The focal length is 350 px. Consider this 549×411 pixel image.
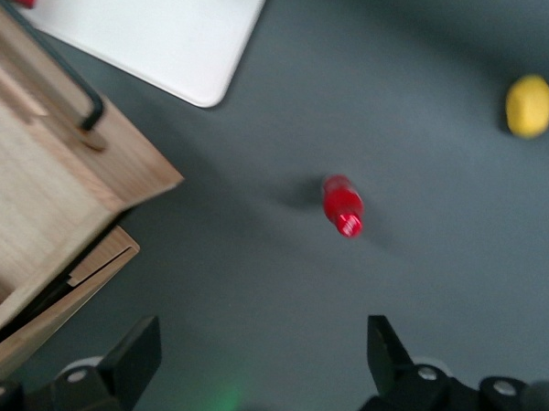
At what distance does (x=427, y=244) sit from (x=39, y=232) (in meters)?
0.558

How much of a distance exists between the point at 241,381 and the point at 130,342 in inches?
25.62

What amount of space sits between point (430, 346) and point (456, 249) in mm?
194

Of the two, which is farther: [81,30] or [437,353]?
[437,353]

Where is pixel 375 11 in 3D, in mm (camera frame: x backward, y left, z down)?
(-502, -147, -283)

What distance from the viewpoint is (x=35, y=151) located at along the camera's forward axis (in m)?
0.365

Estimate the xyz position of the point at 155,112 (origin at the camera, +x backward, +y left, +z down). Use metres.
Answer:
(-0.569, 0.192, -0.150)

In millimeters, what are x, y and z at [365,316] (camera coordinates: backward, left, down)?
(-636, -165, 201)

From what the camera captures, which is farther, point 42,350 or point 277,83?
point 42,350

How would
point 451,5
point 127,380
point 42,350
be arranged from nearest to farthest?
point 127,380 → point 451,5 → point 42,350

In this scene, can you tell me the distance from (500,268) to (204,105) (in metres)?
0.564

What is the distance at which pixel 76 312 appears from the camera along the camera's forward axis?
0.684 metres

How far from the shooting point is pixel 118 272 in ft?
2.144

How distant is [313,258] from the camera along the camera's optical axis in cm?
61.4

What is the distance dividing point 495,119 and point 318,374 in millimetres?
546

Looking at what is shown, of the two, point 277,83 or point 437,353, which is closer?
point 277,83

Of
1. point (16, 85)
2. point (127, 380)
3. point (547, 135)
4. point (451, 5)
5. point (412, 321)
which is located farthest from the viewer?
point (412, 321)

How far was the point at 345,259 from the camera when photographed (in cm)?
61.0

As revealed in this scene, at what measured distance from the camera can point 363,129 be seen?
21.59 inches

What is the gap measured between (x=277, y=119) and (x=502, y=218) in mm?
403

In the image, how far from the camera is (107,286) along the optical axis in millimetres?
663

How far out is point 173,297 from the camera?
25.90 inches

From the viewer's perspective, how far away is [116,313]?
67.8cm
